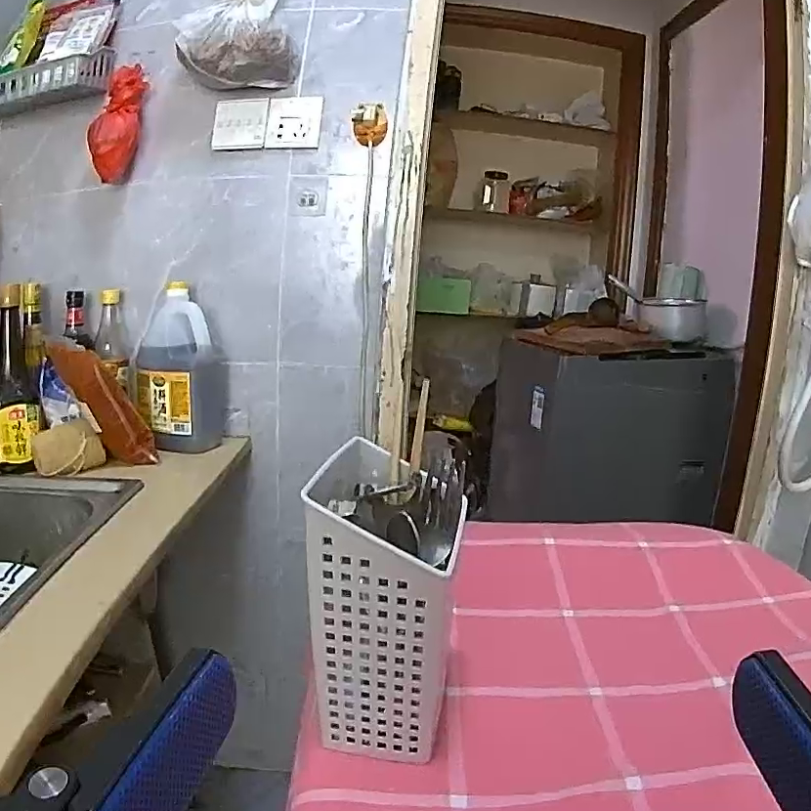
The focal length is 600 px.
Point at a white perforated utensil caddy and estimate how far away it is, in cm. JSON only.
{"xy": [377, 606], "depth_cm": 30.0}
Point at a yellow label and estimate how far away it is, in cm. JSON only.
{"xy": [160, 390], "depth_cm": 78.3}
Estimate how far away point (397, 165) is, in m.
0.820
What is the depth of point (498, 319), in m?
2.152
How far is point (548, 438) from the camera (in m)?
1.395
